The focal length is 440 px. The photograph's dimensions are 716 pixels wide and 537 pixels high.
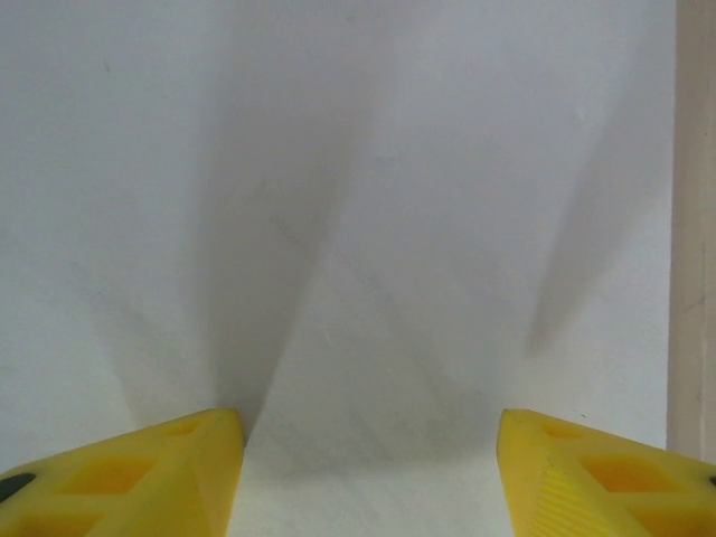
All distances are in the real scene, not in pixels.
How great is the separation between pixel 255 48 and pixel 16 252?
0.194 feet

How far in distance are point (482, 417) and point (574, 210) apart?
0.051m

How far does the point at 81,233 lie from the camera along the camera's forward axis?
8.3 cm

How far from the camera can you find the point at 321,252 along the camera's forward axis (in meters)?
0.090

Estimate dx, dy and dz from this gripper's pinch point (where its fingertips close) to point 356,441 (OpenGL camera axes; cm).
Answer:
(-0.3, -0.3, -0.4)

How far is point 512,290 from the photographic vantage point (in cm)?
9.7

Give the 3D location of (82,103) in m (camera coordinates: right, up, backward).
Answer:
(-0.052, 0.030, -0.080)

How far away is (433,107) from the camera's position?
8.9cm

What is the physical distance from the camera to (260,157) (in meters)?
0.085

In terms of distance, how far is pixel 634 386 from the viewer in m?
0.105

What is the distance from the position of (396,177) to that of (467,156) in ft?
0.051

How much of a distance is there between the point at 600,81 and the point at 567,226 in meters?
0.031

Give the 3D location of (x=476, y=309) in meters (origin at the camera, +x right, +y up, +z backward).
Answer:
(0.025, -0.009, -0.096)

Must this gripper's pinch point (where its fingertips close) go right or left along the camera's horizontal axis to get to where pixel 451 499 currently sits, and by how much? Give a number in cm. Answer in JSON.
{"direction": "right", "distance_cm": 1.9}

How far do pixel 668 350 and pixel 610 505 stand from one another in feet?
0.213

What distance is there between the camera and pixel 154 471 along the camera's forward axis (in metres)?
0.065

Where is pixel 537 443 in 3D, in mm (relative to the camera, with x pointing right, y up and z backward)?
(29, -29, -73)

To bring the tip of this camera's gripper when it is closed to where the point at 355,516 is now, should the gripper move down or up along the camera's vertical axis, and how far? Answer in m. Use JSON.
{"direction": "down", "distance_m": 0.021}

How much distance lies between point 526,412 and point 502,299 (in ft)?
0.079

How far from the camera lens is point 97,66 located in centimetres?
7.9

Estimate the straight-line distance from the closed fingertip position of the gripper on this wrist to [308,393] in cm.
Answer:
1.6

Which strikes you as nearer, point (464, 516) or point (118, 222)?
point (118, 222)

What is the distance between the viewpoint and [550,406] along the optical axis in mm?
102

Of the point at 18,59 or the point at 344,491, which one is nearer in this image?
the point at 18,59
